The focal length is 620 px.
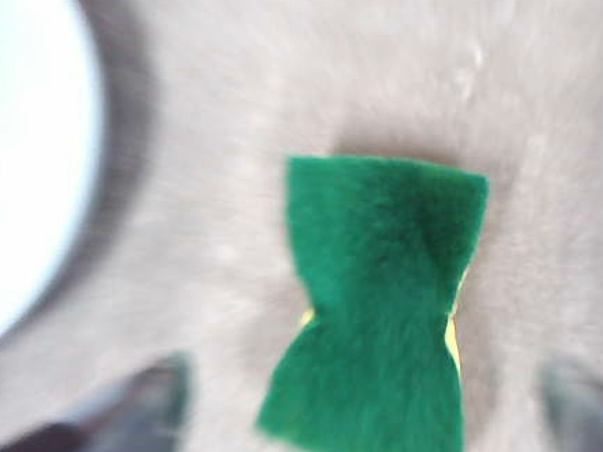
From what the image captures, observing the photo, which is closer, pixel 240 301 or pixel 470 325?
pixel 470 325

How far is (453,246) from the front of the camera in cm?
20.1

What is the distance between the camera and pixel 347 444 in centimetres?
19.5

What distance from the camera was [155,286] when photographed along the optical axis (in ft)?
0.83

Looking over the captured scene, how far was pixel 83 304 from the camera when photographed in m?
0.26

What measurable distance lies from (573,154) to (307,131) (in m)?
0.10

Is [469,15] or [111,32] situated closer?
[469,15]

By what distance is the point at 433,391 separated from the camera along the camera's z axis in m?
0.20

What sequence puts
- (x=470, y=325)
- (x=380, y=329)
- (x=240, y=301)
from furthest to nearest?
(x=240, y=301) → (x=470, y=325) → (x=380, y=329)

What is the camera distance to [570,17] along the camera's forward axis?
222 millimetres

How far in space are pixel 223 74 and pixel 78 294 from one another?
0.11m

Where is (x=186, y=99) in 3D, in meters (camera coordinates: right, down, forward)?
(-0.046, -0.051, 0.259)

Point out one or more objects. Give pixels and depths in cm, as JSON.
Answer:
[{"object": "sponge", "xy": [377, 308], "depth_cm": 19.8}]

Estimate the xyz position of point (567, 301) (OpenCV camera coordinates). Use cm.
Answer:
(9.4, 2.7, 21.2)

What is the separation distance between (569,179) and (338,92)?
92 millimetres

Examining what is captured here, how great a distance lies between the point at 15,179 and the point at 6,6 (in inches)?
2.82

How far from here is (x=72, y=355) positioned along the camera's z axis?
26.0 cm

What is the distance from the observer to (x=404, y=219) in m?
0.20
